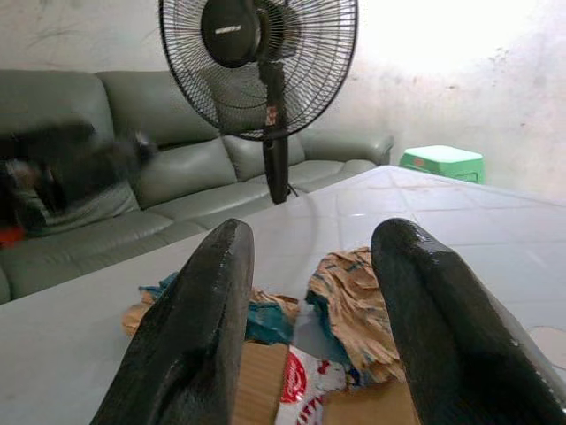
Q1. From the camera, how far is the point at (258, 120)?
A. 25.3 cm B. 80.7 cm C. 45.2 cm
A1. B

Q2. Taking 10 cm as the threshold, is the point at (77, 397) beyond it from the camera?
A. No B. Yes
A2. B

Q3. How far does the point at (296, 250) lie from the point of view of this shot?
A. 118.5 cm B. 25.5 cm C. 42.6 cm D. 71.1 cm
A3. C

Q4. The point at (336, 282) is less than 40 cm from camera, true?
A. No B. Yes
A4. B

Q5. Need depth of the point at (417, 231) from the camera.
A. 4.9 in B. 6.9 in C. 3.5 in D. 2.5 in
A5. C

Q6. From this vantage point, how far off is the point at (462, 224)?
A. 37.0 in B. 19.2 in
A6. B

